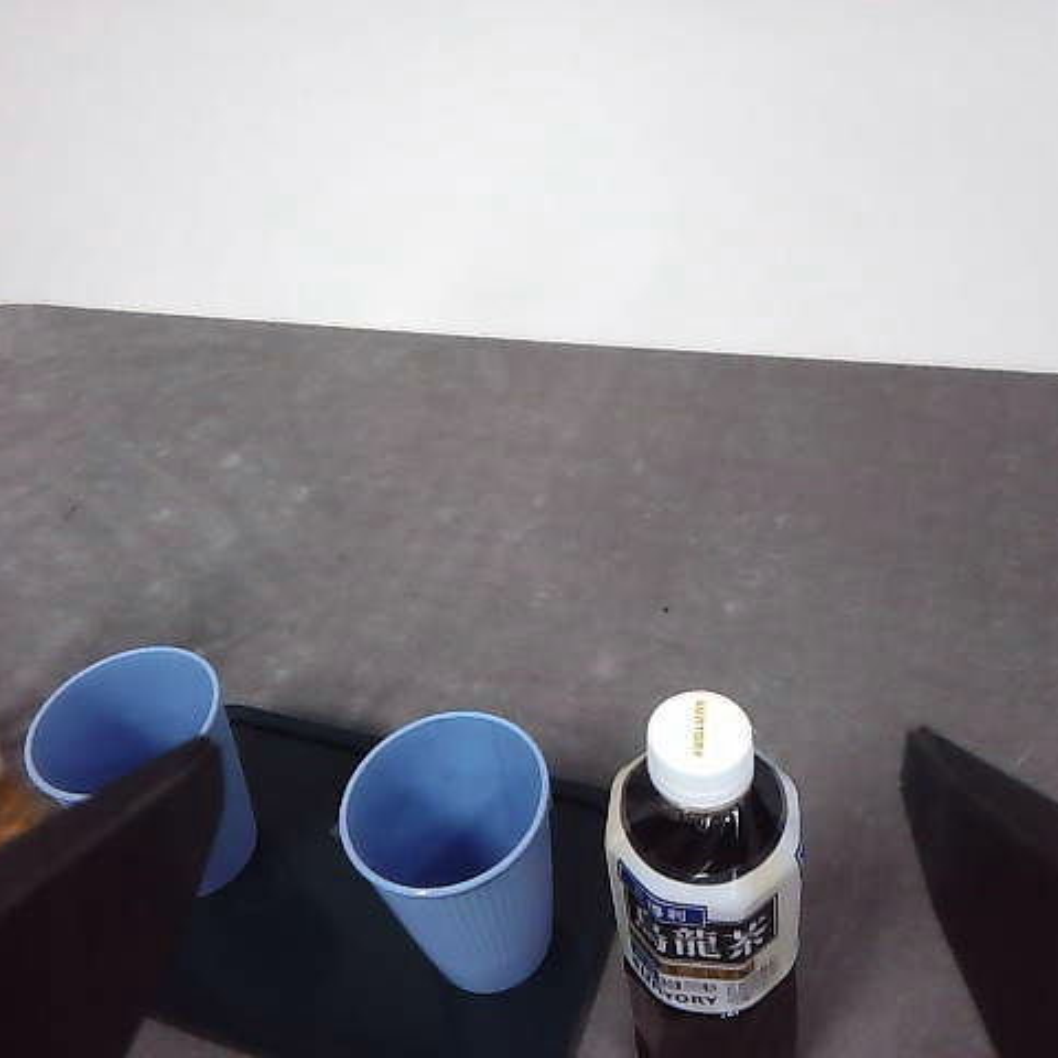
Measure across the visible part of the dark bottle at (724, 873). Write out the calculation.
True span ≈ 5.8 cm
Edge pixels: (609, 873), (801, 873)
Span in the image = 801 - 609 = 192 px
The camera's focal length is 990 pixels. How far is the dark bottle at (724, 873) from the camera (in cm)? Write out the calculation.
Depth = focal length × true span / span in the image = 990 × 5.8 / 192 = 29.9 cm
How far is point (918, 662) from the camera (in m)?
0.552
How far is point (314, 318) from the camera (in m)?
0.908
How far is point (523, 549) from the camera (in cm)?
65.5
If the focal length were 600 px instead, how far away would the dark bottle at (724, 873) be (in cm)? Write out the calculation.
Depth = focal length × true span / span in the image = 600 × 5.8 / 192 = 18.1 cm
